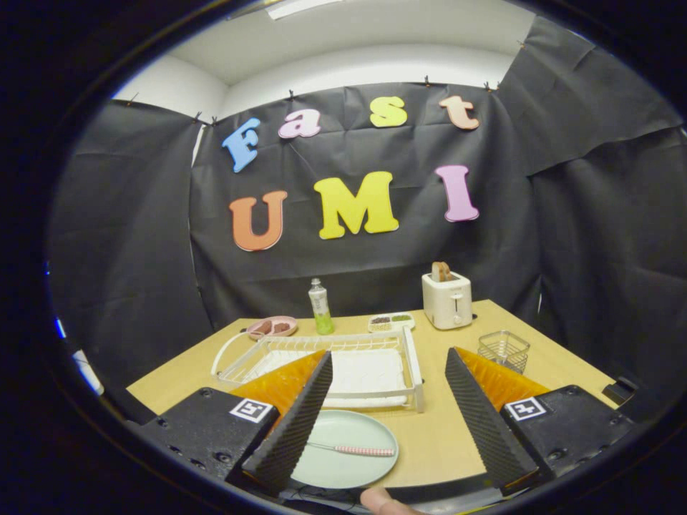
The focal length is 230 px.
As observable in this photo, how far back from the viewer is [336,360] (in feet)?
1.751

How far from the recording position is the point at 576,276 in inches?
21.38

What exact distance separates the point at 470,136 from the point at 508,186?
0.361 meters

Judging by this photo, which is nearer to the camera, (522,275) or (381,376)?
(381,376)

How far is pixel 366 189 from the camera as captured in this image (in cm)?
99.7

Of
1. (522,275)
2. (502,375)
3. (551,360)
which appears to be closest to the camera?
(502,375)

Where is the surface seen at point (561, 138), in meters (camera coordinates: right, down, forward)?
(0.805, -0.572, 0.458)

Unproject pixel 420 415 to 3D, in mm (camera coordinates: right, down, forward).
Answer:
(112, 311, 285)

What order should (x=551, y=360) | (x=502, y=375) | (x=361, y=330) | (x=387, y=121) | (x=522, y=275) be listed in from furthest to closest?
1. (x=387, y=121)
2. (x=522, y=275)
3. (x=361, y=330)
4. (x=551, y=360)
5. (x=502, y=375)

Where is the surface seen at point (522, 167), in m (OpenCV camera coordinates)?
(0.855, -0.540, 0.807)

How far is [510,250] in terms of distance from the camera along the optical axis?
870 mm

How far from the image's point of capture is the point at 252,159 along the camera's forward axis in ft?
3.484

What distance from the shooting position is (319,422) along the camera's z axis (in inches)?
11.68

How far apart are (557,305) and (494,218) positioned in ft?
1.893

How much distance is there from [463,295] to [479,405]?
61.1 cm

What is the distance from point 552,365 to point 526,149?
1.111 meters

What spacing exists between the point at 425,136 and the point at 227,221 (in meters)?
1.105

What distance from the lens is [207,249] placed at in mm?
1091

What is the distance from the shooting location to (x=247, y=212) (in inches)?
42.38

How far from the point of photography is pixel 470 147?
889mm

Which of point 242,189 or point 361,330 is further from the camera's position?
point 242,189

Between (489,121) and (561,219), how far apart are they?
71.7 centimetres
